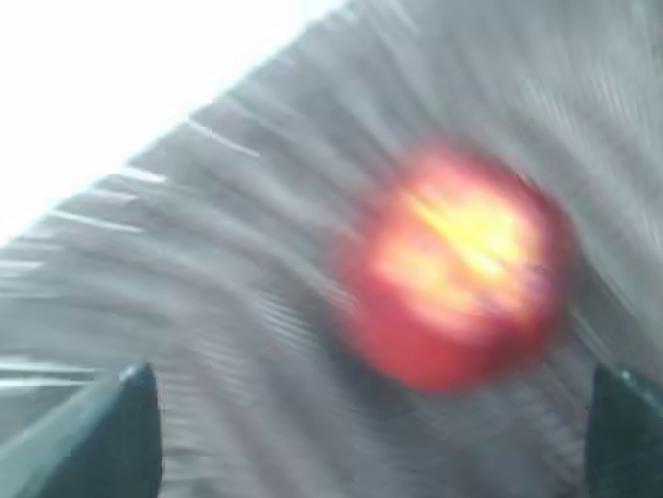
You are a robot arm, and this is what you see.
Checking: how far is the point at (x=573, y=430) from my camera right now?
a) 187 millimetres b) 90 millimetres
a)
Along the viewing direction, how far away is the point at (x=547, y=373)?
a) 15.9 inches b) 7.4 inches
b)
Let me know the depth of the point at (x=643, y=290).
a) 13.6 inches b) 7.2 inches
b)
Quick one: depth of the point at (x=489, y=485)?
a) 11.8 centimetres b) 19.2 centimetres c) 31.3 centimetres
b)
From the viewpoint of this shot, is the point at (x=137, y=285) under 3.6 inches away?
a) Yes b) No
b)
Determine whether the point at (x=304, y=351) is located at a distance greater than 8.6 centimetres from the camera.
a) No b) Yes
b)
